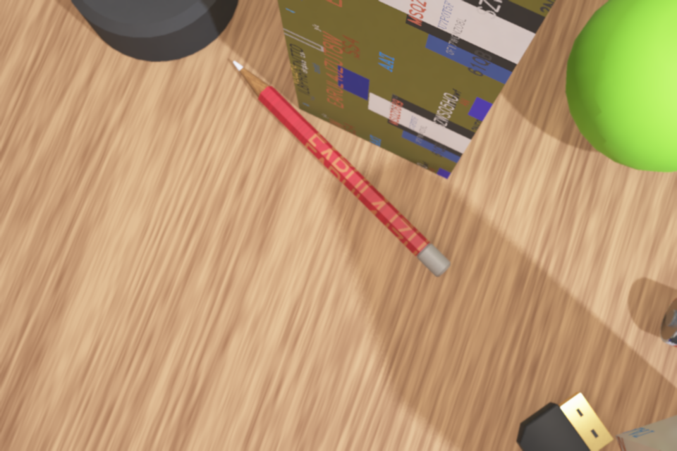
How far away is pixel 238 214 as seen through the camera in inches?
12.97

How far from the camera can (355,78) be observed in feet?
0.86

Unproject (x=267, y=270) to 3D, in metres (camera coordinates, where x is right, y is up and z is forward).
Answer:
(-0.031, -0.019, 0.325)

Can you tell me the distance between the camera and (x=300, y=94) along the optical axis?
313 millimetres

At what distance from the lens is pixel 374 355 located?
319 mm

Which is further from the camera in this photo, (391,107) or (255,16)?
(255,16)

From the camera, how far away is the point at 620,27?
278mm

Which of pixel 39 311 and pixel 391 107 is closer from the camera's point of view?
pixel 391 107

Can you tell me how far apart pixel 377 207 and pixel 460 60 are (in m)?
0.12

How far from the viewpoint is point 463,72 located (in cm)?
21.6

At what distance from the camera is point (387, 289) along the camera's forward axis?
1.062 ft

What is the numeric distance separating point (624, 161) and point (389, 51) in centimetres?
12.4

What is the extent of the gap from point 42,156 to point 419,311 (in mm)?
180

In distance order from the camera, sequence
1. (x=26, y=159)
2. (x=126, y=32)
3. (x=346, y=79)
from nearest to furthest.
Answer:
(x=346, y=79) → (x=126, y=32) → (x=26, y=159)

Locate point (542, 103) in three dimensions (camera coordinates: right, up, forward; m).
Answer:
(0.091, 0.055, 0.336)

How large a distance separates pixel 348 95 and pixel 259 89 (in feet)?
0.20

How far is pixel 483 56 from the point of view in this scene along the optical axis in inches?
7.88

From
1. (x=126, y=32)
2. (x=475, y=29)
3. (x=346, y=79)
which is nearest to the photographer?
(x=475, y=29)

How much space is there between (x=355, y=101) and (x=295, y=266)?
79mm

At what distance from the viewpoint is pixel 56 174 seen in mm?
333

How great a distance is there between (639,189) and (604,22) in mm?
82

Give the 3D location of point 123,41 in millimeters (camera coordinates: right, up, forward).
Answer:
(-91, 78, 318)

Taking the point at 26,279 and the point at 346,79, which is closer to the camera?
the point at 346,79
